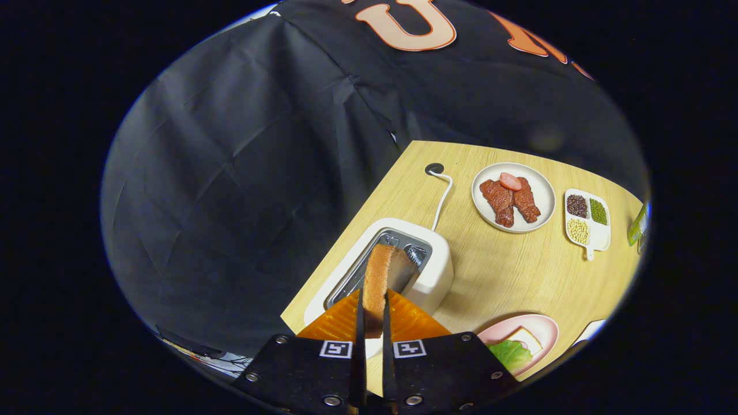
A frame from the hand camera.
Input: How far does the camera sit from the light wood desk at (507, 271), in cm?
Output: About 27.4 cm.
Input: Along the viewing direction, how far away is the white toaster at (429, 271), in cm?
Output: About 18.4 cm.
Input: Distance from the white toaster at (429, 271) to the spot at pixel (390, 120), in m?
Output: About 0.889 m.
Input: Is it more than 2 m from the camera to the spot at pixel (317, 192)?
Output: Nope.
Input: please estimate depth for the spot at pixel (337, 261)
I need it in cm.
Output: About 45.1 cm.
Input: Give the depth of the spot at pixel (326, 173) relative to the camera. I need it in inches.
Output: About 31.9 in.
